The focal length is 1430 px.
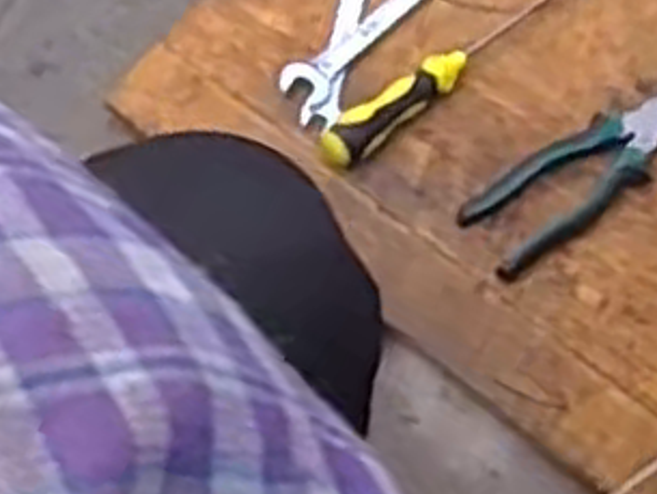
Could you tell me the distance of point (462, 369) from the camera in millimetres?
941

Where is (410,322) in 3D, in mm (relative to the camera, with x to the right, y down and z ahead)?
(54, 50, 946)

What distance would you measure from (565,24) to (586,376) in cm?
25.6

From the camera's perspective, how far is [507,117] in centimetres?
98.7

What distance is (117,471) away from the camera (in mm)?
91

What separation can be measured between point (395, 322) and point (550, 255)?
4.46 inches

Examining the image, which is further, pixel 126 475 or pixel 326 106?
pixel 326 106

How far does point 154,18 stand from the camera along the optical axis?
40.65 inches

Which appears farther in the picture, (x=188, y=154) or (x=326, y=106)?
(x=326, y=106)

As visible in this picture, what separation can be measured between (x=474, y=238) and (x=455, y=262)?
21 mm

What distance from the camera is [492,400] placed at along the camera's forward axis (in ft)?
3.058

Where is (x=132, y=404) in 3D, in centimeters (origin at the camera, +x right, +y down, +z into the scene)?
(-1.3, 1.1, 9.6)

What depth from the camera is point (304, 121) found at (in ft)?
3.198

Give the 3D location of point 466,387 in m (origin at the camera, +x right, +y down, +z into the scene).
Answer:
(0.091, 0.092, 0.940)

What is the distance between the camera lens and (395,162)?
0.968 m

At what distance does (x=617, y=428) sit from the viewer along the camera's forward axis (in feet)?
3.015

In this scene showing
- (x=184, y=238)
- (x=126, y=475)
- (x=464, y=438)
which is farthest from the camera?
(x=464, y=438)

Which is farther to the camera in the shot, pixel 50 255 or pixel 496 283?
pixel 496 283

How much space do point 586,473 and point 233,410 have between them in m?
0.841

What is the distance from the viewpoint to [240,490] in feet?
0.344

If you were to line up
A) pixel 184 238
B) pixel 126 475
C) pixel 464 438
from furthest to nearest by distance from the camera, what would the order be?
pixel 464 438 > pixel 184 238 > pixel 126 475

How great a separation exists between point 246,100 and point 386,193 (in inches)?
4.56

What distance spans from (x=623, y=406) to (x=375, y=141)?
9.49 inches
